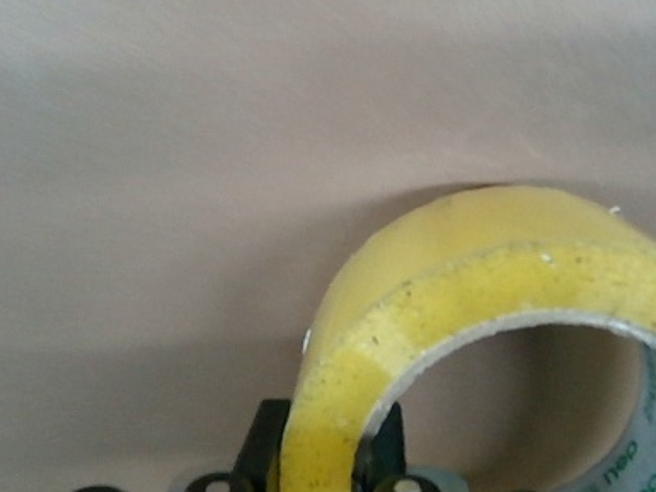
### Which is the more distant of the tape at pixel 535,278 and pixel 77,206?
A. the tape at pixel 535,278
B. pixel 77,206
B

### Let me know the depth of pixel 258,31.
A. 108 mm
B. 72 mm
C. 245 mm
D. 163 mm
D

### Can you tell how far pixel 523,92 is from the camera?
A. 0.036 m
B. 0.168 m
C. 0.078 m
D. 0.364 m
B

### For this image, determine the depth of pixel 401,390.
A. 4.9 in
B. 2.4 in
A

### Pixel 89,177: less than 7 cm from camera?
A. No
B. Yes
A

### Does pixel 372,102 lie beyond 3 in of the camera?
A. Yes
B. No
A

